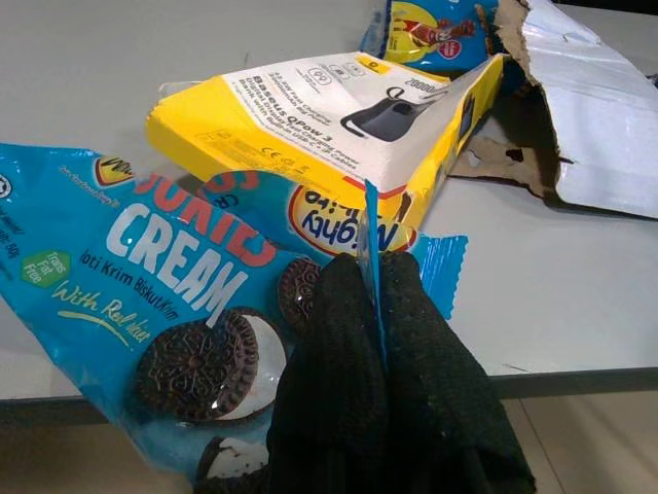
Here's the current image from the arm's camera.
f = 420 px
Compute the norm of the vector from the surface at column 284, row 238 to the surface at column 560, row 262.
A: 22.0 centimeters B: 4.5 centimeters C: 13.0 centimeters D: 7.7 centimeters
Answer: C: 13.0 centimeters
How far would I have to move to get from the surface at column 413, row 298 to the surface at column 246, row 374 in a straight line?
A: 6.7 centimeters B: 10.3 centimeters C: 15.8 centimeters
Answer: A: 6.7 centimeters
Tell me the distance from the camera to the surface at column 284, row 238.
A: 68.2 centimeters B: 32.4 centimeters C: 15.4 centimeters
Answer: C: 15.4 centimeters
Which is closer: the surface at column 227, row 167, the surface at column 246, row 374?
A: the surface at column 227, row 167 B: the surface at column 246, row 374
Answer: B: the surface at column 246, row 374
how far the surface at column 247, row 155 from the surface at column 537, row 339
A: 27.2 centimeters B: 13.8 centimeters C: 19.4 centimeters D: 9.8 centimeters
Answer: B: 13.8 centimeters
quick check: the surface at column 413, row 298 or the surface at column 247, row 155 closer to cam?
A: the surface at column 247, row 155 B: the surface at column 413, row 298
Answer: B: the surface at column 413, row 298
